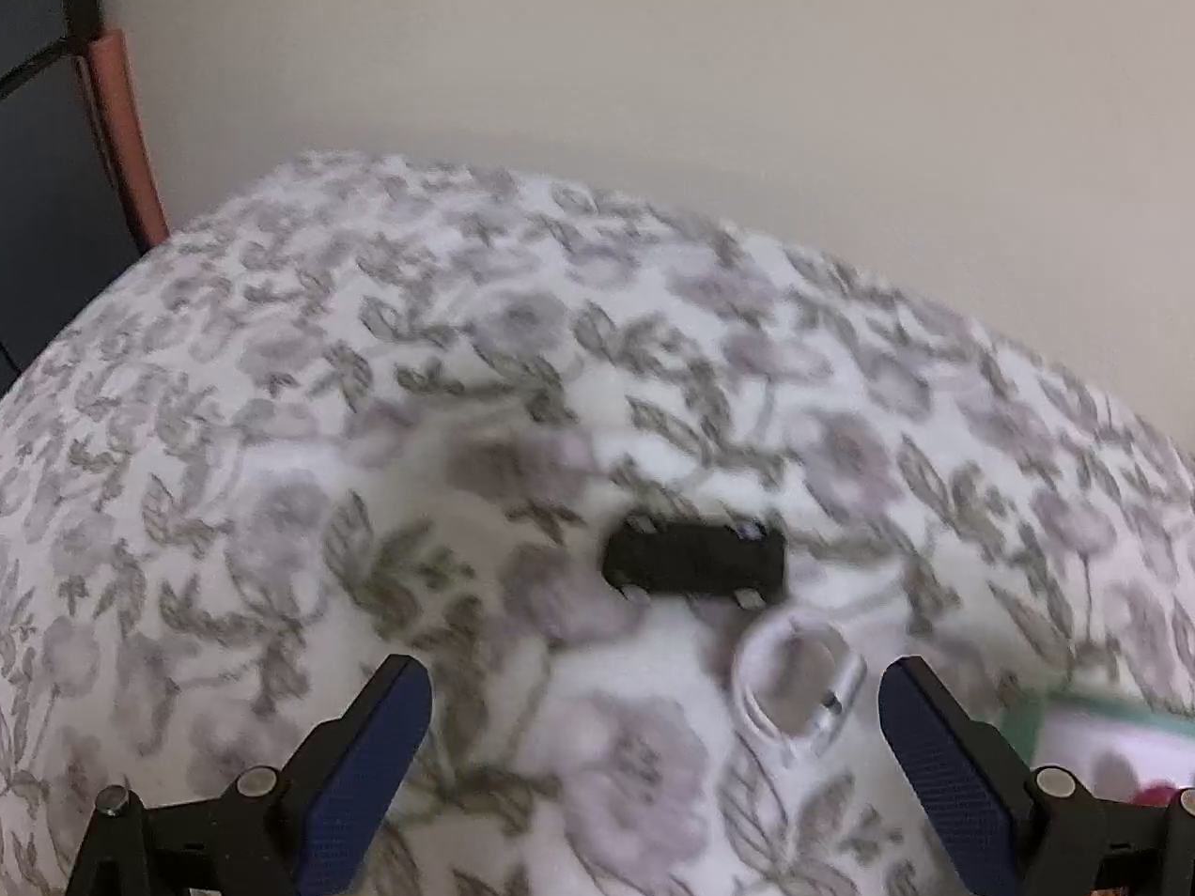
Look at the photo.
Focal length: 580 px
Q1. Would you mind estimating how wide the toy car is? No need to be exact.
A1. That'd be about 0.03 metres.

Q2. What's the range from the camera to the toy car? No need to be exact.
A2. Its depth is about 0.22 metres.

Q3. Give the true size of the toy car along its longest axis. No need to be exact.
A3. Somewhere around 0.07 metres.

